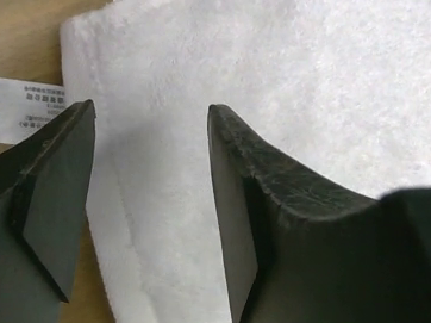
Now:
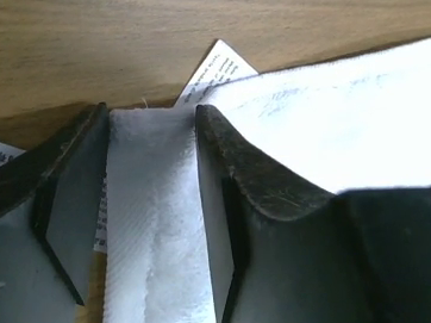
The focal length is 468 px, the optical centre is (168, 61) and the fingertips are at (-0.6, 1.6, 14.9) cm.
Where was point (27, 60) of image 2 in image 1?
out of view
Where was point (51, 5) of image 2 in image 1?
out of view
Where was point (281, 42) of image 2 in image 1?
out of view
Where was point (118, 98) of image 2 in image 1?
[57, 15]
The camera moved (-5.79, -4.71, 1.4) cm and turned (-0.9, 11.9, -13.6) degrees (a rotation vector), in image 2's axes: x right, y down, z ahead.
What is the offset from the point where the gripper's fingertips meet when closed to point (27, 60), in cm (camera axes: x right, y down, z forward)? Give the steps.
In image 1: out of view, so can't triangulate
Estimated depth ≈ 14.2 cm
Right of the camera = (x - centre x) · depth / focal length = (27 - 168) · 14.2 / 468 = -4.3 cm
Down from the camera = (y - centre y) · depth / focal length = (60 - 61) · 14.2 / 468 = 0.0 cm
From the fingertips = (right, down, depth) - fingertips = (-4.3, 0.0, 14.2) - (-0.6, 1.6, 14.9) = (-3.7, -1.6, -0.7) cm
Between the fingers? maybe
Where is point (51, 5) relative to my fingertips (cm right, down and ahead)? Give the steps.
In image 1: out of view, so can't triangulate
Estimated depth ≈ 14.4 cm
Right of the camera = (x - centre x) · depth / focal length = (51 - 168) · 14.4 / 468 = -3.6 cm
Down from the camera = (y - centre y) · depth / focal length = (5 - 61) · 14.4 / 468 = -1.7 cm
From the fingertips = (right, down, depth) - fingertips = (-3.6, -1.7, 14.4) - (-0.6, 1.6, 14.9) = (-3.0, -3.3, -0.5) cm
Between the fingers? no
